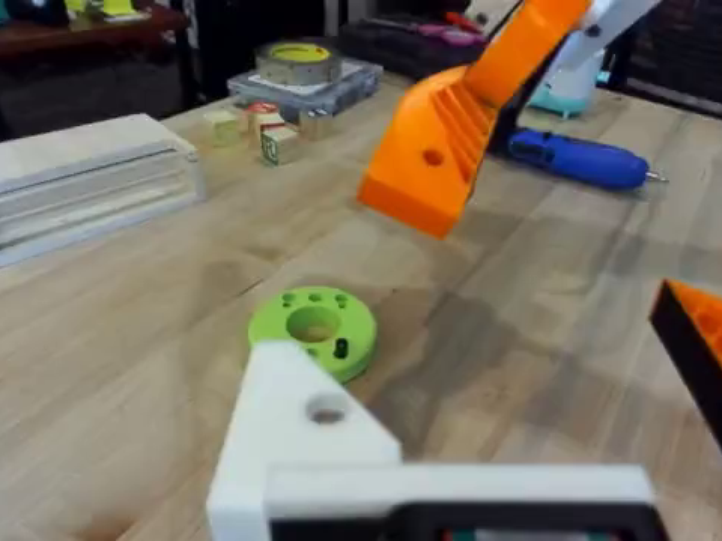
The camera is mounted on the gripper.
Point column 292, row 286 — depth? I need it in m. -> 0.448 m
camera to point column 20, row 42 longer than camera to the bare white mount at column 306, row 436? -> Yes
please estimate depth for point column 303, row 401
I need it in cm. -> 11.6 cm
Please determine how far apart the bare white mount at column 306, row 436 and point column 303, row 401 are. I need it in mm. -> 11 mm
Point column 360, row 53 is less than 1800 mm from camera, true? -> Yes
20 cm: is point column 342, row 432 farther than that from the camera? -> No
